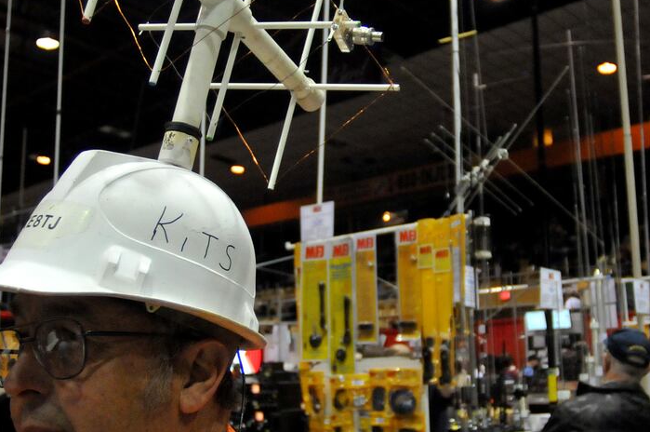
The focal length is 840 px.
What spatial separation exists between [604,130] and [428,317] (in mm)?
12187

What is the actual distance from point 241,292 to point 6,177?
13230mm

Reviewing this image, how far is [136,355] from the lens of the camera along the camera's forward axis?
3.34 ft

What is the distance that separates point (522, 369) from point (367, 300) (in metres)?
5.43

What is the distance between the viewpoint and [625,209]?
18.8 m

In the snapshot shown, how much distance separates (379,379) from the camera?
4609mm

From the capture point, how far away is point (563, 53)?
446 inches

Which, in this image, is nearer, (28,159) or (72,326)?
(72,326)

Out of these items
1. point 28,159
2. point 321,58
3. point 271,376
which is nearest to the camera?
point 321,58

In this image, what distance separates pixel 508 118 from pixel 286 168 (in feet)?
29.3

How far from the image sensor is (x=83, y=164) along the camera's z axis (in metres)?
1.14

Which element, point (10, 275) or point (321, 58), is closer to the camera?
point (10, 275)

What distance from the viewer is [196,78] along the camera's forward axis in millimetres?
1267

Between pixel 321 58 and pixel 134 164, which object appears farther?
pixel 321 58

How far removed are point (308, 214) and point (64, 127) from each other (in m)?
5.55

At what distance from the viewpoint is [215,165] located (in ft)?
8.27

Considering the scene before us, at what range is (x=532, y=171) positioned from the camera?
629 inches

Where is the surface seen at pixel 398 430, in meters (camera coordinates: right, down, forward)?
(0.40, 1.14, 4.50)

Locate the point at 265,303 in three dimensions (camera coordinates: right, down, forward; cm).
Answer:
(-108, 163, 1590)

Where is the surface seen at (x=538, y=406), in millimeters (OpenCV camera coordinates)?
(1475, 1308, 5725)

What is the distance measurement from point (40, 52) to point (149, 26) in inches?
274

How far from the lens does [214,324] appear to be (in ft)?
3.57

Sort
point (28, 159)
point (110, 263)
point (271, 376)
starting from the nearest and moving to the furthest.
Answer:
point (110, 263)
point (271, 376)
point (28, 159)
